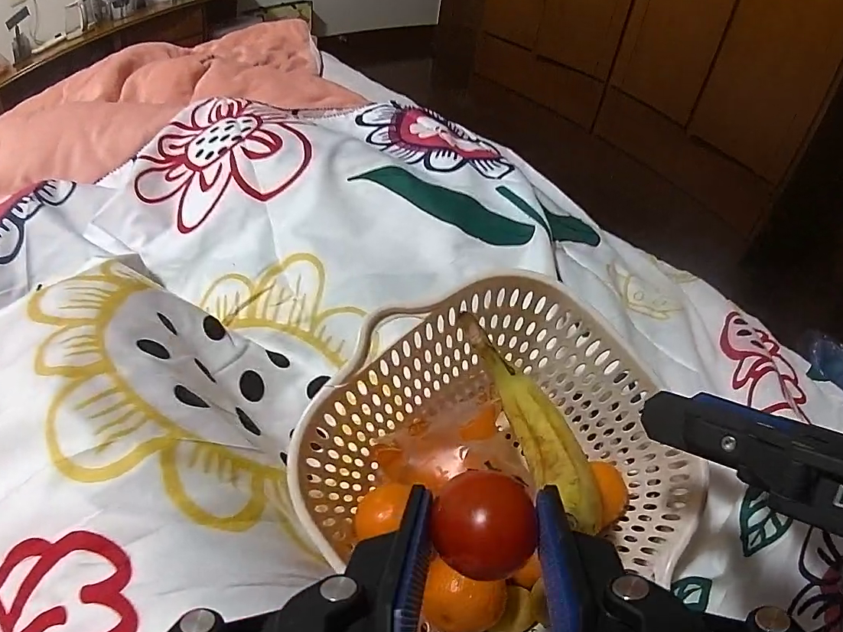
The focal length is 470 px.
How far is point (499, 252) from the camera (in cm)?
33.5
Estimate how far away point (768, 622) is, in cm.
6.2
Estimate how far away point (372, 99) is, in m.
0.773
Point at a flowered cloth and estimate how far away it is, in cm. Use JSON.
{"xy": [101, 366], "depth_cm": 15.9}
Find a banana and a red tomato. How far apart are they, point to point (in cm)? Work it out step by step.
Banana: at (551, 449), depth: about 22.2 cm
Red tomato: at (483, 522), depth: about 10.8 cm
Difference in the image plane: about 3.3 cm
Depth difference = 22.2 - 10.8 = 11.4 cm
Straight-line distance = sqrt(difference in the image plane^2 + depth difference^2) = sqrt(3.3^2 + 11.4^2) = 11.9 cm
